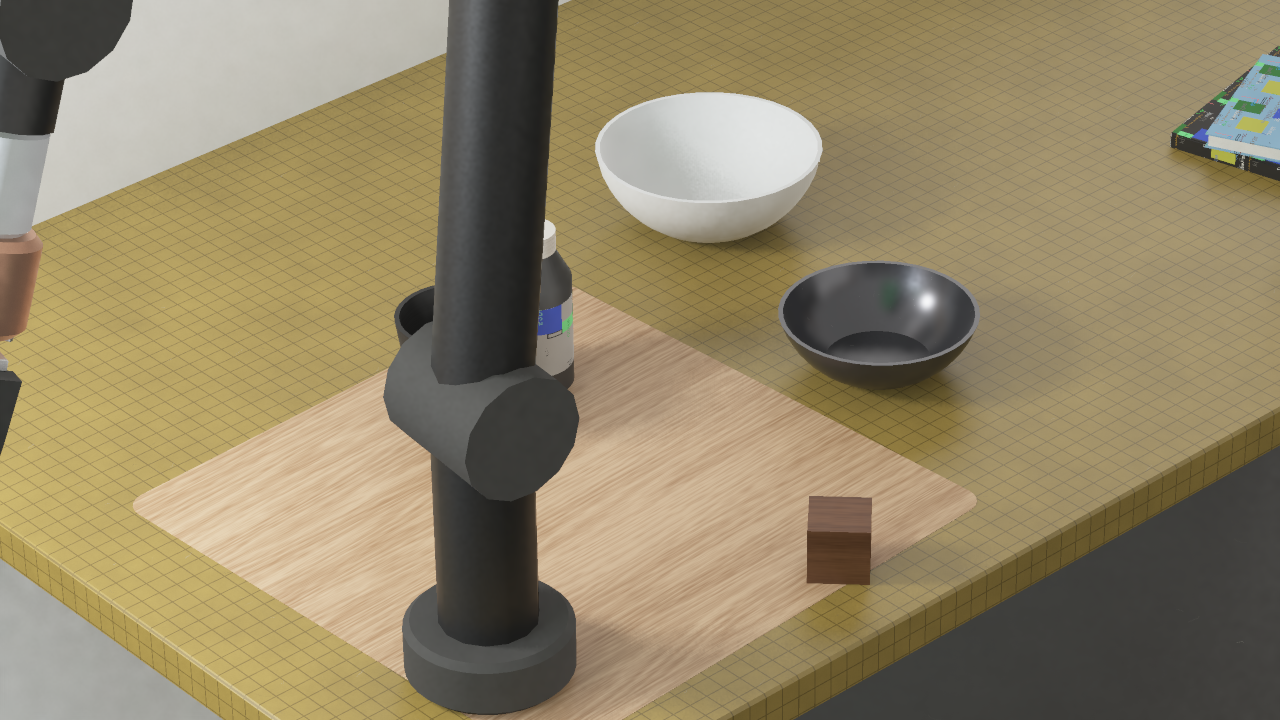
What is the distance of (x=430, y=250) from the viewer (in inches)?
111.50

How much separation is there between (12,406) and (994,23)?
1.182 meters

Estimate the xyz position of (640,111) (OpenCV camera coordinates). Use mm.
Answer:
(0, -165, 2884)

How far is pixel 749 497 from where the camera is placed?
2.582 meters

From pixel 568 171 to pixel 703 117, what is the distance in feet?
0.324

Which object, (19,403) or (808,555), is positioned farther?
(19,403)

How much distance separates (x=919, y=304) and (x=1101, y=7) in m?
0.465

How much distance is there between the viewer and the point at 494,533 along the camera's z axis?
7.738 feet

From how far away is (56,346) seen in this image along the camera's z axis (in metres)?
2.737

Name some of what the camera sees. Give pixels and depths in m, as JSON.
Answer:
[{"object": "cube", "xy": [839, 540], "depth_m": 2.488}]

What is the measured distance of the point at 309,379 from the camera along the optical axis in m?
2.700

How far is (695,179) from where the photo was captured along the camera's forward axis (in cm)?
289.5

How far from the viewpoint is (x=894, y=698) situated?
3512mm

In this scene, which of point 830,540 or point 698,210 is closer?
point 830,540

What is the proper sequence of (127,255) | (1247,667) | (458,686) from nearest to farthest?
(458,686) < (127,255) < (1247,667)

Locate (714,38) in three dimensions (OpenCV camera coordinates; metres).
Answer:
(0.053, -0.228, 3.078)

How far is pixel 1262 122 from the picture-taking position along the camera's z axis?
292.0cm

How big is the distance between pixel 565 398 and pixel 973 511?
0.345m
